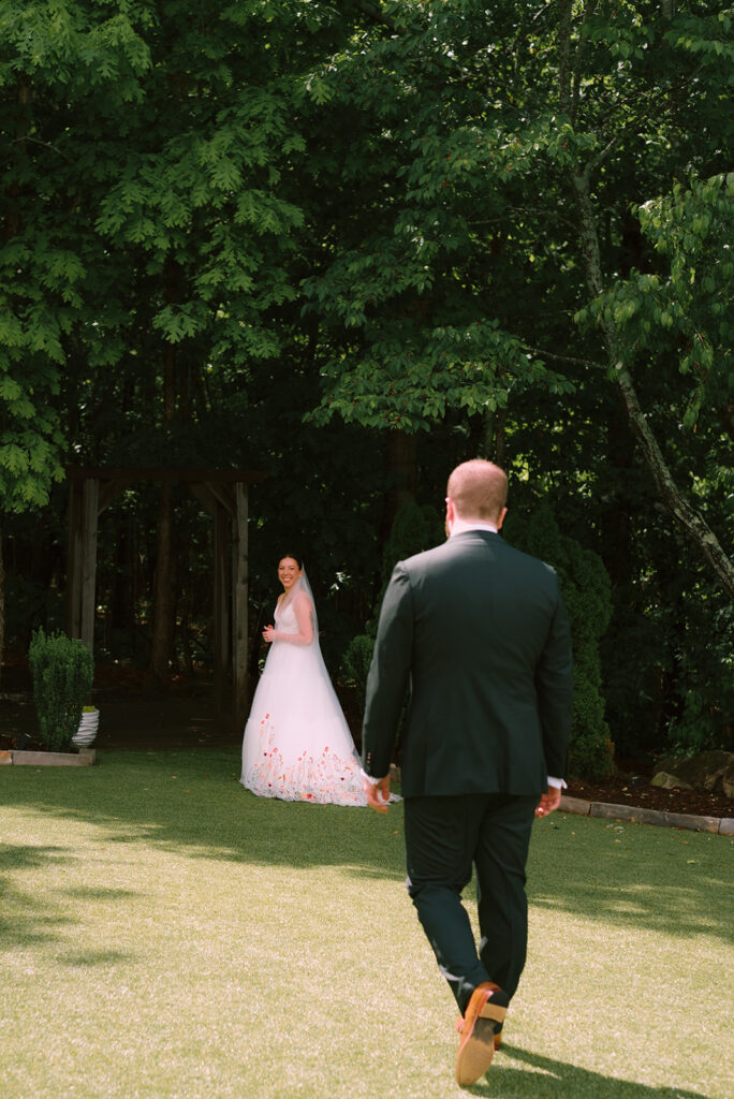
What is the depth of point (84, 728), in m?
11.844
